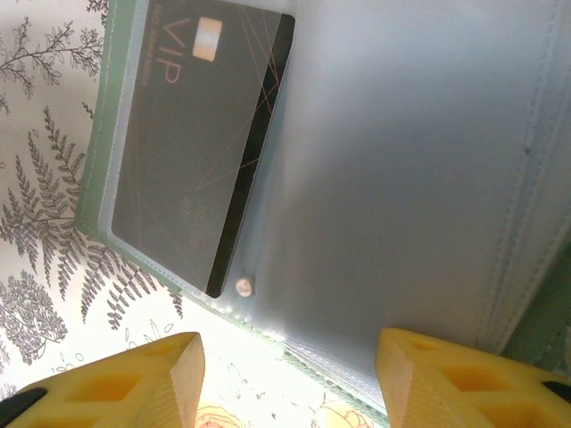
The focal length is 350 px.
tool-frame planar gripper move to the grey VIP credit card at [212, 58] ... Left 0.9 inches, then up 2.8 inches.
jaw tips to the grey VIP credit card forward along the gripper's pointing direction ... 1.6 inches.
